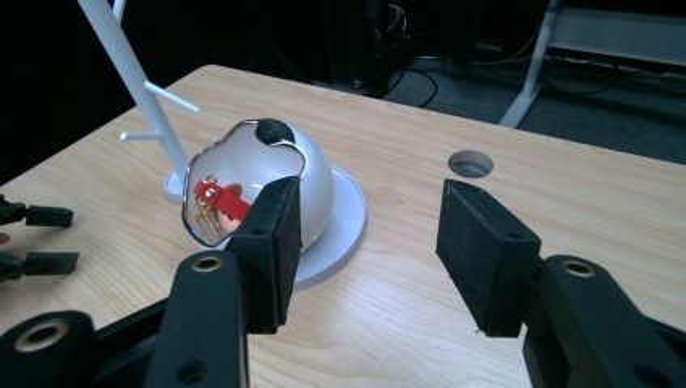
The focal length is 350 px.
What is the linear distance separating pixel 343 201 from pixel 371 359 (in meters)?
0.155

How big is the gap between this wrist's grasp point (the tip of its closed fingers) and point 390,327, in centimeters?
19.9

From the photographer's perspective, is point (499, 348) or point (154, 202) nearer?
point (499, 348)

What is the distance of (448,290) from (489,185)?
0.136m

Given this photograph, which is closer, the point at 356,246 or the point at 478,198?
the point at 478,198

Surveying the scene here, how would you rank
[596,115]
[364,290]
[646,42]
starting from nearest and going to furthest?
1. [364,290]
2. [646,42]
3. [596,115]

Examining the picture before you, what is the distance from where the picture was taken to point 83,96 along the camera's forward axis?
89.5 centimetres

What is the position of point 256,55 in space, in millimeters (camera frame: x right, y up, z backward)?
(-363, 584, -1483)

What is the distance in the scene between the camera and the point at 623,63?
155.9 cm

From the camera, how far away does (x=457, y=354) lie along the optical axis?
261 millimetres

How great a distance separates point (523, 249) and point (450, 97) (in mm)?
1678

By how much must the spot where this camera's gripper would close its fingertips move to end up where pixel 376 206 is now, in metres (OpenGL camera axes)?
(0.027, -0.007, -0.260)

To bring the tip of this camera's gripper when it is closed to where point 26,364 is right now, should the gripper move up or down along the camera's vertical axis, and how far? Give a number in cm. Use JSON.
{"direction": "down", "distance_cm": 1.7}

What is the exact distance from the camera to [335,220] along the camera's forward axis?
347 millimetres

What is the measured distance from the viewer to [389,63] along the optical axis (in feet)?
5.503

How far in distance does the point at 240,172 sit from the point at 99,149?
0.321 metres

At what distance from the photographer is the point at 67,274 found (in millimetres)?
353

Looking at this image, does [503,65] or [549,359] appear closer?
[549,359]

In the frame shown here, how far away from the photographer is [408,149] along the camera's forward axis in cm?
43.1

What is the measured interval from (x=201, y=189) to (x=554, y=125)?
1.498 meters

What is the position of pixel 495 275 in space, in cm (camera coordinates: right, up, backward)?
(3.3, -1.8, -7.6)

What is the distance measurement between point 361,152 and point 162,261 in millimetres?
253

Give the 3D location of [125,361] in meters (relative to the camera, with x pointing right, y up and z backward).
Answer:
(-0.038, -0.029, -0.061)

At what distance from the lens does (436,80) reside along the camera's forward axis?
173.9cm

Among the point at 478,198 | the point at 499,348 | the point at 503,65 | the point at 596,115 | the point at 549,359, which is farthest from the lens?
the point at 503,65

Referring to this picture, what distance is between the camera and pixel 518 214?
34.3 centimetres

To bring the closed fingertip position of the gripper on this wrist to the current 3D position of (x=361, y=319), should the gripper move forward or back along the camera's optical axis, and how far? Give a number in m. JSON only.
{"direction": "forward", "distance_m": 0.176}
